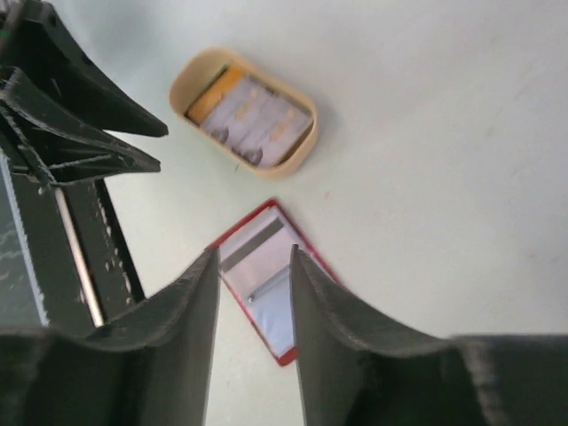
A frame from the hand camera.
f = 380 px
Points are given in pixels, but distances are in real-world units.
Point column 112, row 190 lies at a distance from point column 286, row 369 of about 32 cm.
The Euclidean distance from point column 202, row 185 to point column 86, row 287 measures 20 cm.
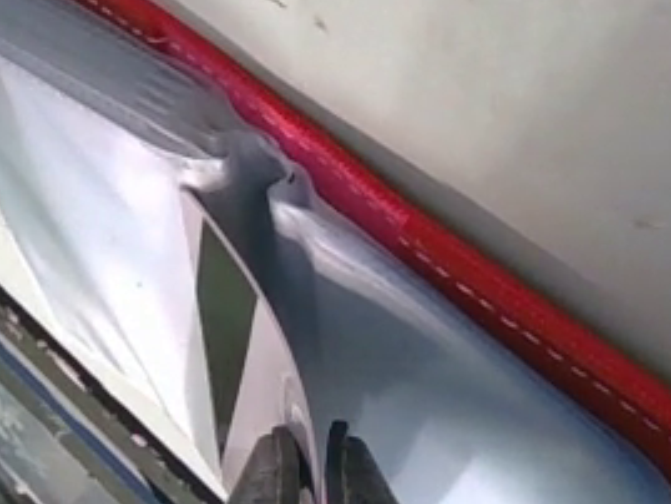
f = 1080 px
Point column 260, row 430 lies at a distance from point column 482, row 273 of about 6 cm.
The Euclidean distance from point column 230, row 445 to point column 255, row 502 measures 7 cm.
